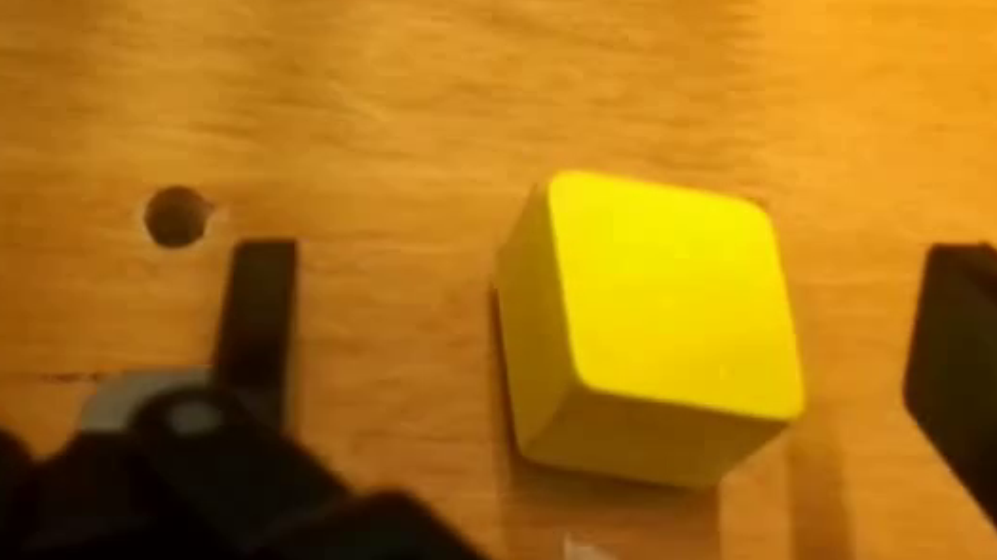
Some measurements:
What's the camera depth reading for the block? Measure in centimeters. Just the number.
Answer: 19.6
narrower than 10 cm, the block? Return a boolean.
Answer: true
